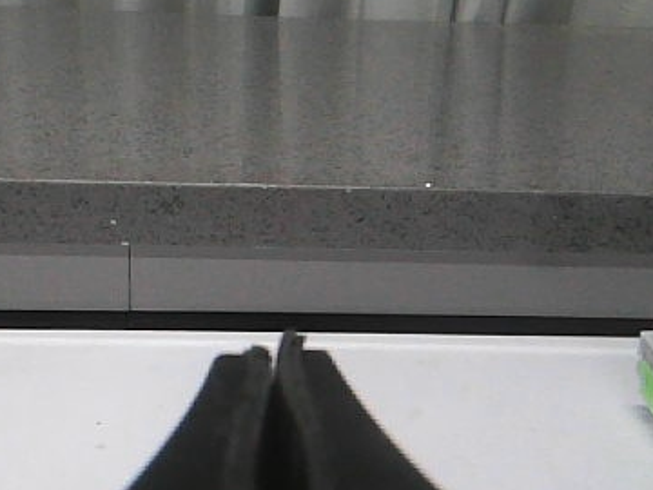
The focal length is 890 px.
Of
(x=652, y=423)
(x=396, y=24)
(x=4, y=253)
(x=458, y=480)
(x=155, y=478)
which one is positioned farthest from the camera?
(x=396, y=24)

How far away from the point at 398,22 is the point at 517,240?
23.57 inches

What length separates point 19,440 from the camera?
0.437m

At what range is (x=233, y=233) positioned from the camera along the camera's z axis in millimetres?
519

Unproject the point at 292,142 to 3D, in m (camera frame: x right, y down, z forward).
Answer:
(-0.023, -0.069, 0.594)

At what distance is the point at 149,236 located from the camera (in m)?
0.515

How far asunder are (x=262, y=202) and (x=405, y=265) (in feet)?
0.322

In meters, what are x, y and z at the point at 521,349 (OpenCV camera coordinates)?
(0.117, 0.062, 0.550)

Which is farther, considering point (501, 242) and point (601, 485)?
point (501, 242)

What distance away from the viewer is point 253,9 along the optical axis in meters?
1.059

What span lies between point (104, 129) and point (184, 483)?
542 mm

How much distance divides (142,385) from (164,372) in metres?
0.017

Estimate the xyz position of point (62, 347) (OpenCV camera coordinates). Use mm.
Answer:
(-155, 60, 518)

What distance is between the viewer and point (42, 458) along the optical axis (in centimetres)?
42.6

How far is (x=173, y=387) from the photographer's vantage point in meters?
0.489

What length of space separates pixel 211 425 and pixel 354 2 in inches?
40.81

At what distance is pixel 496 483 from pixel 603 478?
0.172ft

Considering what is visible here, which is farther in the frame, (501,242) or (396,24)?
(396,24)

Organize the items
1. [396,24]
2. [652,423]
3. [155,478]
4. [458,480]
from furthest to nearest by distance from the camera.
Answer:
1. [396,24]
2. [652,423]
3. [458,480]
4. [155,478]

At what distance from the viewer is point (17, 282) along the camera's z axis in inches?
20.93

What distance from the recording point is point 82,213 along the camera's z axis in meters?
0.506

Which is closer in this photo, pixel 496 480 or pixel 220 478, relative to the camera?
pixel 220 478

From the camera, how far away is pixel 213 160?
54.8 centimetres
